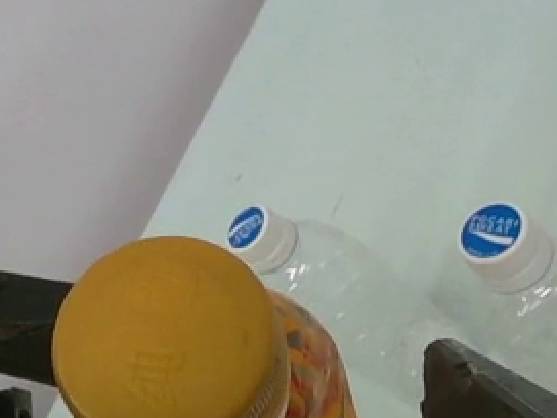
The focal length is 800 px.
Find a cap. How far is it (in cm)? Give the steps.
Location: (170, 341)
Opposite edges: (54, 358), (287, 358)
Size in the image = 287 - 54 = 233 px
Real size ≈ 3.9 cm
Distance = focal length * real size / size in the image = 800 * 3.9 / 233 = 13.4 cm
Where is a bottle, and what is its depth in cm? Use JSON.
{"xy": [201, 386], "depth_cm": 12.9}
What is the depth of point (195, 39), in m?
0.928
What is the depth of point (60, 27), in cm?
82.4
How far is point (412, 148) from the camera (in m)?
0.654
